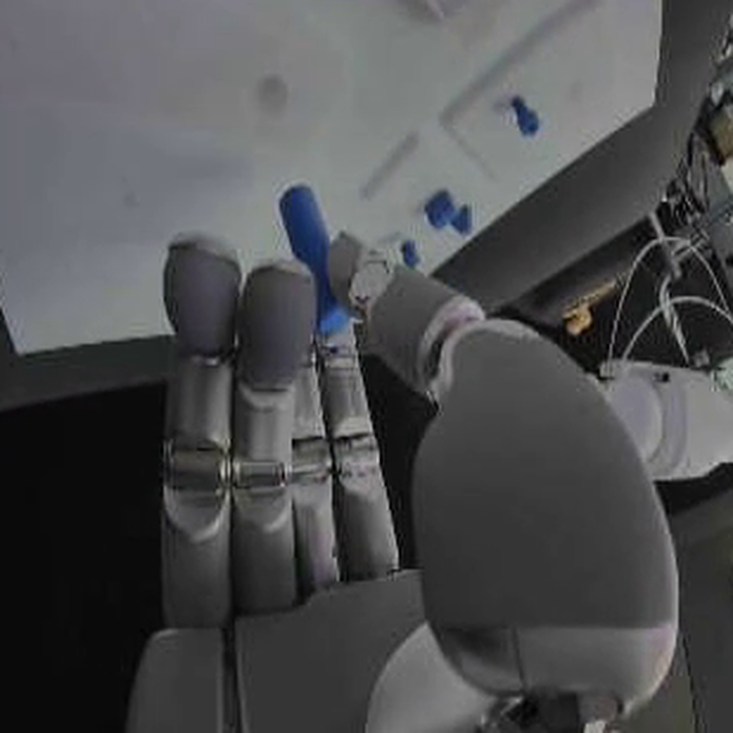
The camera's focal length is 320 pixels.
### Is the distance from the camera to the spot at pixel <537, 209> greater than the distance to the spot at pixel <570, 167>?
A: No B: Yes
B

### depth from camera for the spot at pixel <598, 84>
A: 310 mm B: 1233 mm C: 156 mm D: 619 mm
C

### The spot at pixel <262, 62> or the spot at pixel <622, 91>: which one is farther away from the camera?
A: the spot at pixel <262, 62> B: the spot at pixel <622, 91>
B

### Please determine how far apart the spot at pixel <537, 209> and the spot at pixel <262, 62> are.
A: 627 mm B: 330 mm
B

